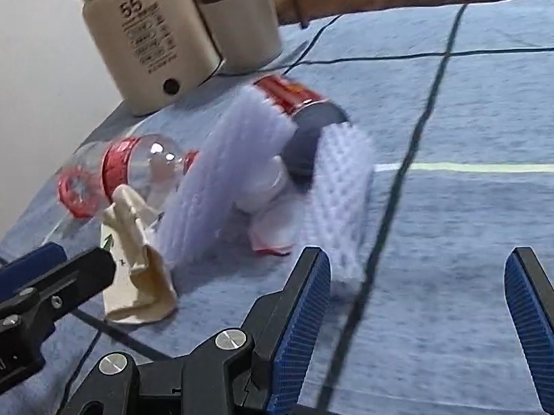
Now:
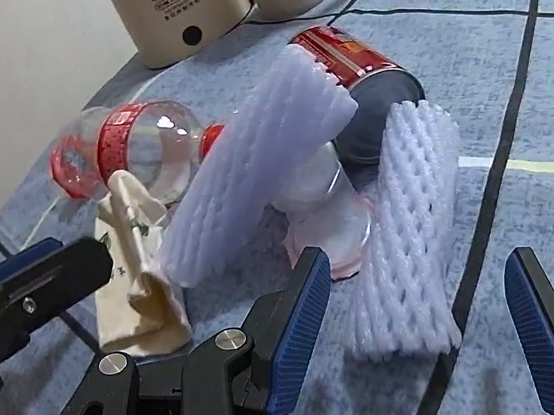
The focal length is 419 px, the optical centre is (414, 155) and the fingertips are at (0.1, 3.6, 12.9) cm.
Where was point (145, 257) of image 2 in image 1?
[144, 237]
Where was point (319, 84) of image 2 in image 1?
[267, 111]
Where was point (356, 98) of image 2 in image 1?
[296, 123]
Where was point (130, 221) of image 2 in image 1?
[132, 216]
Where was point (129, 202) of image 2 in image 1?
[131, 204]
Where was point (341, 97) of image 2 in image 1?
[284, 121]
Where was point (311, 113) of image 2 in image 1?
[262, 133]
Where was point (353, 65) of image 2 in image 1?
[296, 100]
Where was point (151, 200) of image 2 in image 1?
[146, 208]
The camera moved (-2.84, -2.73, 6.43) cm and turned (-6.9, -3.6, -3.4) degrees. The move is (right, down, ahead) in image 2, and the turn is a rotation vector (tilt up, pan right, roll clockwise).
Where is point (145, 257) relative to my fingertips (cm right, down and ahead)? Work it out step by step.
Match in image 1: (144, 237)
Lens distortion: noticeable, but triangulation still works here
With the camera's turn undone = (144, 237) rotated by (6.9, 3.6, 3.4) degrees = (180, 169)
Parallax in y = 169 - 257 = -88 px
Pixels from centre = 169 - 155 = 14 px
Depth = (focal length × move down - pixels from centre × move ahead) / parallax = (419 × (-2.73) - 14 × 6.43) / (-88) = (-1143.87 - 90.02) / (-88) = -1233.89 / (-88) = 14.0 cm
Right of the camera ≈ -10.9 cm
Down from the camera ≈ 4.1 cm
From the fingertips = (right, down, depth) - fingertips = (-10.9, 4.1, 14.0) - (0.1, 3.6, 12.9) = (-11.0, 0.5, 1.1) cm
Between the fingers? no
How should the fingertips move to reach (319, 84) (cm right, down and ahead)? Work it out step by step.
Match in image 1: (267, 111)
Lens distortion: small
With the camera's turn undone = (267, 111) rotated by (6.9, 3.6, 3.4) degrees = (298, 53)
Parallax in y = 53 - 84 = -31 px
Pixels from centre = 53 - 155 = -102 px
Depth = (focal length × move down - pixels from centre × move ahead) / parallax = (419 × (-2.73) - (-102) × 6.43) / (-31) = (-1143.87 - (-655.86)) / (-31) = -488.01 / (-31) = 15.7 cm
Right of the camera = (x - centre x) × depth / focal length = (319 - 414) × 15.7 / 419 = -3.6 cm
Down from the camera = (y - centre y) × depth / focal length = (84 - 155) × 15.7 / 419 = -2.7 cm
From the fingertips = (right, down, depth) - fingertips = (-3.6, -2.7, 15.7) - (0.1, 3.6, 12.9) = (-3.7, -6.3, 2.8) cm
Between the fingers? no
